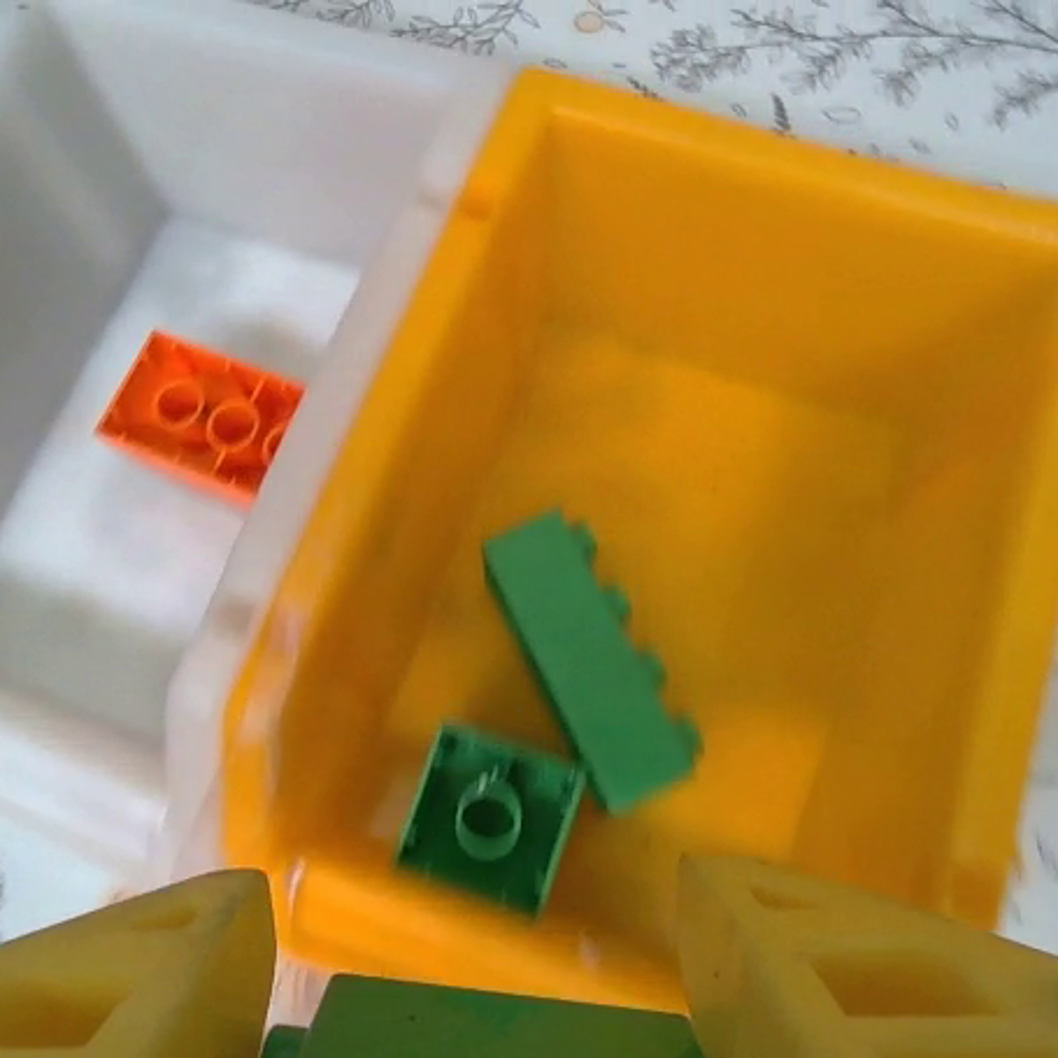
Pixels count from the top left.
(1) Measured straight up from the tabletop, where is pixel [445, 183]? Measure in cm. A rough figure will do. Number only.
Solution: 8
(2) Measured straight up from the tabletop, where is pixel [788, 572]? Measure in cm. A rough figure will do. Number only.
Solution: 0
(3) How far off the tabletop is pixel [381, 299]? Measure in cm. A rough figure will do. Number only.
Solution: 8
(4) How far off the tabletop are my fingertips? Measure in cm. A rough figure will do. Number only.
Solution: 12
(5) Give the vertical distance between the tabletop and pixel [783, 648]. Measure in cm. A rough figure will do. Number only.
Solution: 0
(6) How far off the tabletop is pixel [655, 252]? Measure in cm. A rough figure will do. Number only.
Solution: 5
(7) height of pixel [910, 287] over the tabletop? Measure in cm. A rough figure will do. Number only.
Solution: 6
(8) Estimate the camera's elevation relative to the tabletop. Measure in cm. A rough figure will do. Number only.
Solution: 22
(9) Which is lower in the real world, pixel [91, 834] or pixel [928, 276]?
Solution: pixel [91, 834]
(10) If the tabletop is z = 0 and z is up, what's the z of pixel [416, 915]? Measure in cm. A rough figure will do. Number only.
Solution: 5
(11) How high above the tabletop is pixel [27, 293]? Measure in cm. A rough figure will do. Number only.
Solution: 3
